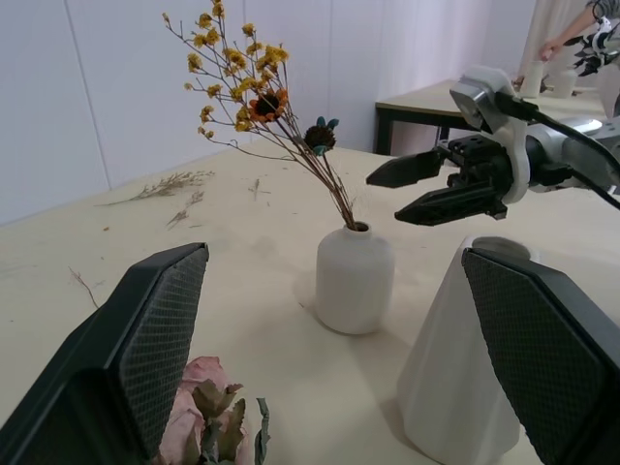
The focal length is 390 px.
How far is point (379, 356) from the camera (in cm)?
32.4
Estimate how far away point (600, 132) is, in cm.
31.1
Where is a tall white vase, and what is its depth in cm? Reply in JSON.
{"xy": [354, 259], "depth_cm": 32.6}
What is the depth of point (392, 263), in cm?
33.0
